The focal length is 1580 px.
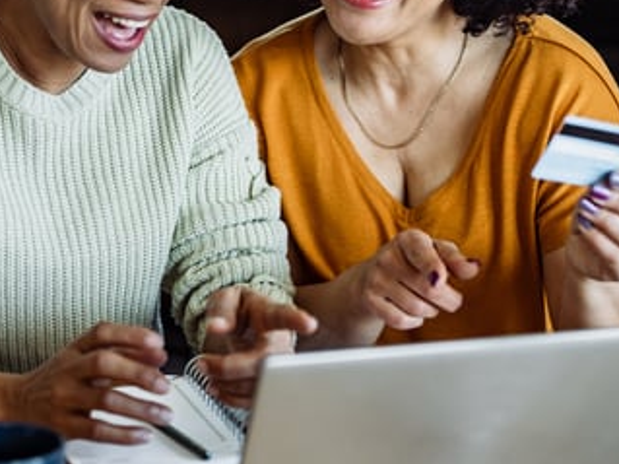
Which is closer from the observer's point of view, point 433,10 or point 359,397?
point 359,397

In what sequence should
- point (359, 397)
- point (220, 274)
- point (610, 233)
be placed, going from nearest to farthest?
point (359, 397), point (610, 233), point (220, 274)

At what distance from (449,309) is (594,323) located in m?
0.26

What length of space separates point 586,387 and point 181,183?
69 centimetres

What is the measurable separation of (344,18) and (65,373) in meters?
0.65

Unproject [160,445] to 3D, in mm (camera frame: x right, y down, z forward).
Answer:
(-115, 164, 1214)

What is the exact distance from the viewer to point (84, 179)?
156cm

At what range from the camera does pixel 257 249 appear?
5.24ft

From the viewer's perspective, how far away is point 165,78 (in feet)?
5.33

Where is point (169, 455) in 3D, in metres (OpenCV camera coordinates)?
(-0.11, 0.17, 1.19)

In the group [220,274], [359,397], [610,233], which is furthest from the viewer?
[220,274]

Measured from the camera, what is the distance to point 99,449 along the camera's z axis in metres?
1.20

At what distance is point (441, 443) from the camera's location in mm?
982

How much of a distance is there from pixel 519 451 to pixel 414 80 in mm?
858

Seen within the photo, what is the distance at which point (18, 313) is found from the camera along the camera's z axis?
5.10 feet

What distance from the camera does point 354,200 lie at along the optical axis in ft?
5.81

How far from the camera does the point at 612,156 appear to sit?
1.16 metres

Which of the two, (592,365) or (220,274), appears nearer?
(592,365)

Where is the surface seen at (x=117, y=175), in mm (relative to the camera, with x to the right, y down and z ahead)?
(-192, -56, 1575)

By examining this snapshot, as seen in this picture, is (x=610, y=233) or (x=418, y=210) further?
(x=418, y=210)

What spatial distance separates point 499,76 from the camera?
1.77 metres

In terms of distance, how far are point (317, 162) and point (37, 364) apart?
40 cm

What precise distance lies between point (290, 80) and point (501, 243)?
0.31 m
